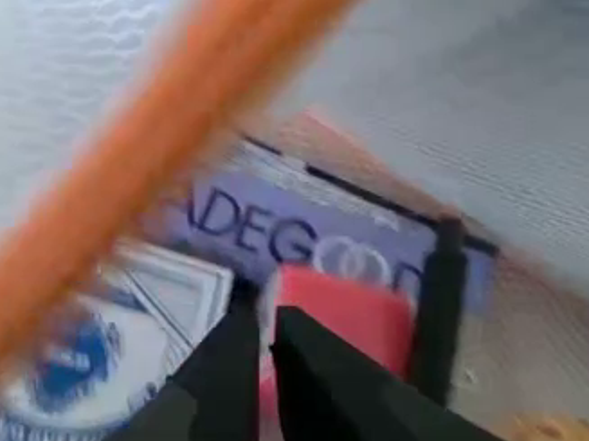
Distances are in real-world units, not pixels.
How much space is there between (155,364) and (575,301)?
0.446ft

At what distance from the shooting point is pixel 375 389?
0.239ft

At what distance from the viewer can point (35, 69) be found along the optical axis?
0.187 metres

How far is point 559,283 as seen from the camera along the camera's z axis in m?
0.201

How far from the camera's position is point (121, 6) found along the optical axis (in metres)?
0.207

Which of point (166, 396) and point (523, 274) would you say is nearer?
point (166, 396)

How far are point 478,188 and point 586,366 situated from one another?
0.209ft

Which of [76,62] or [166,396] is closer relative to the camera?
[166,396]

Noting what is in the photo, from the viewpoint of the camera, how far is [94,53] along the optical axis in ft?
0.644

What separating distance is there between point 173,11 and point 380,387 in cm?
17.3

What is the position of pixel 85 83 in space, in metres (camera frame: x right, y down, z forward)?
(-0.070, -0.046, 0.189)

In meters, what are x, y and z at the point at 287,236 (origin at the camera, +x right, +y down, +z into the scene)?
(-0.003, 0.005, 0.177)

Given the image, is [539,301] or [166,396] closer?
[166,396]

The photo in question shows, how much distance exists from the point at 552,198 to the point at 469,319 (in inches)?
2.06

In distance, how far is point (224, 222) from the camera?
0.175 m

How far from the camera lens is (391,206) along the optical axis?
195mm

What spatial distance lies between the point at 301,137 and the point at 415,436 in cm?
14.8

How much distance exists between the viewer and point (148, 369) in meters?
0.145

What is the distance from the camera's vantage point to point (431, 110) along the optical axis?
0.214 m

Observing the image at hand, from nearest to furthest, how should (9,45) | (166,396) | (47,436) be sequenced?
(166,396), (47,436), (9,45)

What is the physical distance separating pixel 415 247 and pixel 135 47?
116 mm

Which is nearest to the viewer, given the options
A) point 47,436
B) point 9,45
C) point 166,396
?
point 166,396

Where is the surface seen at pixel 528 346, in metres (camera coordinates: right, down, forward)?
(0.070, 0.038, 0.187)
